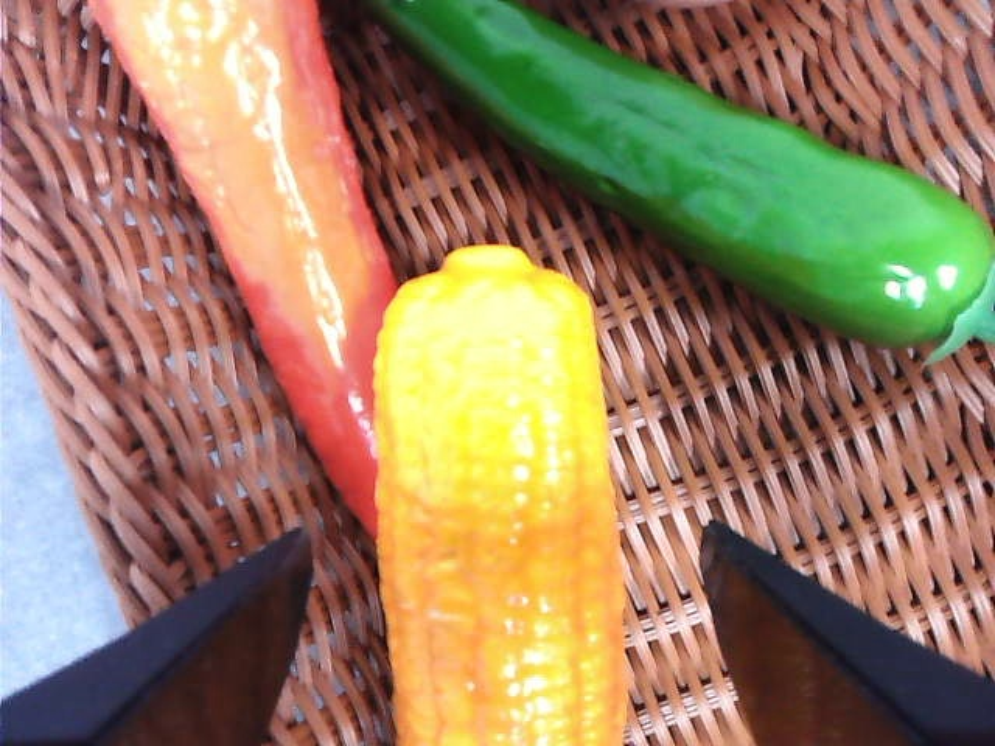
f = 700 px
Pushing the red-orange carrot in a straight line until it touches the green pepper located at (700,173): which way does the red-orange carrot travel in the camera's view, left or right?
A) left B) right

B

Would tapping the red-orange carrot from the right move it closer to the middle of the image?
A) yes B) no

B

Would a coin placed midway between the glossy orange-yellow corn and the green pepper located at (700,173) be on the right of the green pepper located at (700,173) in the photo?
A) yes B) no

B

